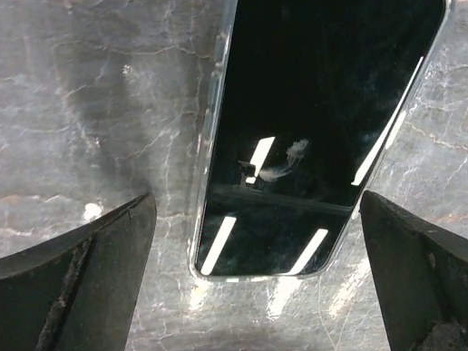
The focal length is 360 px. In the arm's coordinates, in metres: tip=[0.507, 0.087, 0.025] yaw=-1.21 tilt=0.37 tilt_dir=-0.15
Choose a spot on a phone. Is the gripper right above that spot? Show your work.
Phone: pixel (332, 29)
Spot straight below the gripper: (257, 195)
Error right in the image ≈ 0.026 m
Error up in the image ≈ 0.067 m
Image right, in the arm's axes = (cos(yaw), sin(yaw)) = (cos(-1.21), sin(-1.21)) = (0.353, -0.936)
Image up, in the arm's axes = (-sin(yaw), cos(yaw)) = (0.936, 0.353)
Move = error right × image right + error up × image up = 0.026 × (0.353, -0.936) + 0.067 × (0.936, 0.353) = (0.072, -0.001) m
Goal = tip + move = (0.507, 0.087) + (0.072, -0.001) = (0.579, 0.086) m
Length of the move = √(0.072² + (-0.001)²) = 0.072 m
Lined up (within 0.02 m)? 0.072 ≥ 0.02, so no
